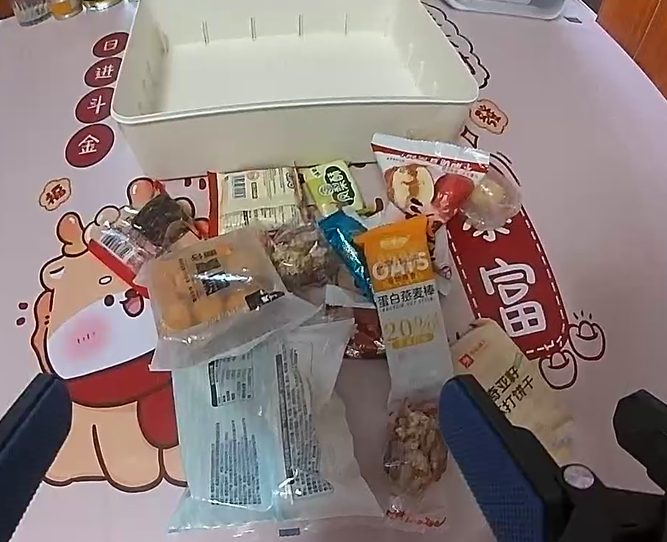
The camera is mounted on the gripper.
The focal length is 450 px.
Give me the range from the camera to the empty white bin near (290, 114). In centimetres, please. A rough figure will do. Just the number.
34

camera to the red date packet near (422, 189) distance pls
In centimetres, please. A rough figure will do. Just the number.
33

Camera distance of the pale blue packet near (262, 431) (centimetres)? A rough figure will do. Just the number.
26

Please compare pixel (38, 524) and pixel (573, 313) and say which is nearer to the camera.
pixel (38, 524)

